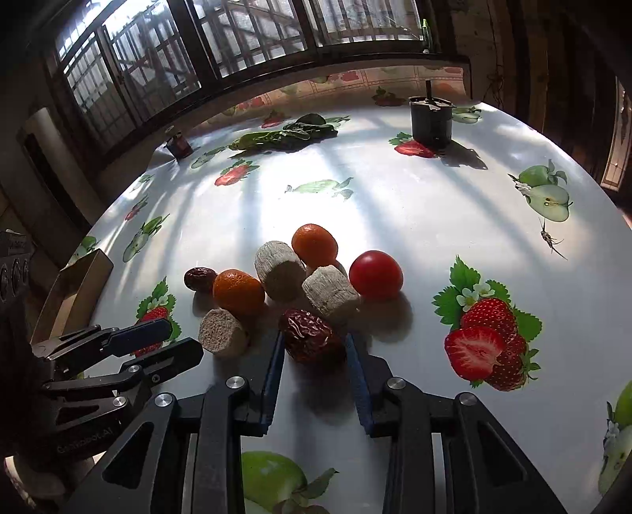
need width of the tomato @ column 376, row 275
About 3.2 cm across.

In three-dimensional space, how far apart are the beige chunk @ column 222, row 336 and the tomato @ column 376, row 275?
Best guess: 9.8 cm.

